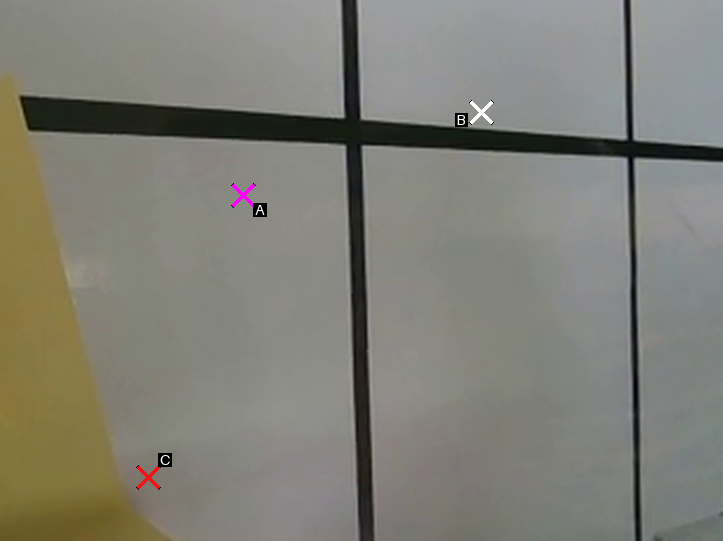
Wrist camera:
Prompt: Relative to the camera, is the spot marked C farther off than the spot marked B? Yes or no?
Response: no

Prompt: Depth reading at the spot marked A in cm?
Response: Somewhere near 12.6 cm.

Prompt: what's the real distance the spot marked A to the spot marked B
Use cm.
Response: It's about 6.3 cm.

